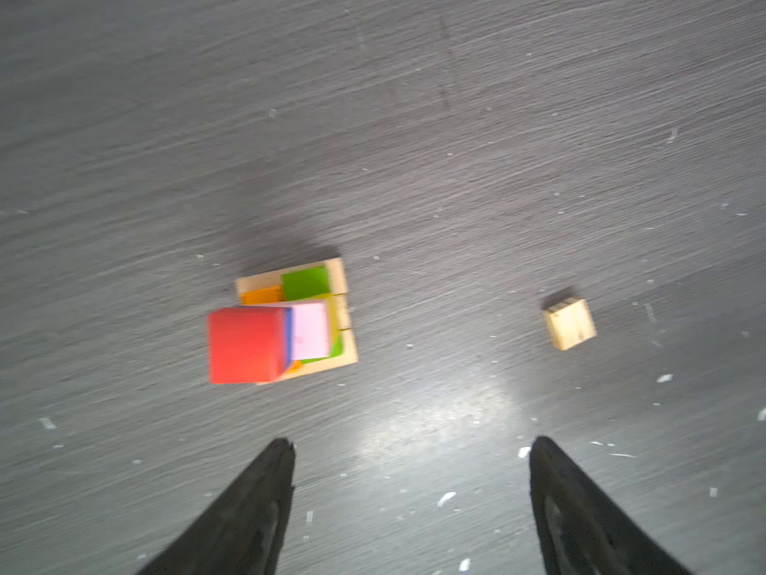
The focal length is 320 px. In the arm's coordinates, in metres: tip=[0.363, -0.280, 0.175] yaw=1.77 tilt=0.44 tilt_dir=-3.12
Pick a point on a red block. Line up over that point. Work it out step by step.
Red block: at (247, 345)
Going straight down, the gripper lands at: (386, 338)
Offset right in the image ~ -0.065 m
Offset up in the image ~ 0.021 m (as if seen from straight overhead; perspective puts the point's pixel below the landing spot)
Image right, in the arm's axes = (cos(yaw), sin(yaw)) = (cos(1.77), sin(1.77)) = (-0.198, 0.980)
Image up, in the arm's axes = (-sin(yaw), cos(yaw)) = (-0.980, -0.198)
Move = offset right * image right + offset up * image up = -0.065 * (-0.198, 0.980) + 0.021 * (-0.980, -0.198) = (-0.008, -0.068) m
Goal = tip + move = (0.363, -0.280) + (-0.008, -0.068) = (0.355, -0.348) m
Distance to move = sqrt((-0.008)**2 + (-0.068)**2) = 0.068 m
Lined up before moving (within 0.02 m)? 0.068 >= 0.02, so no
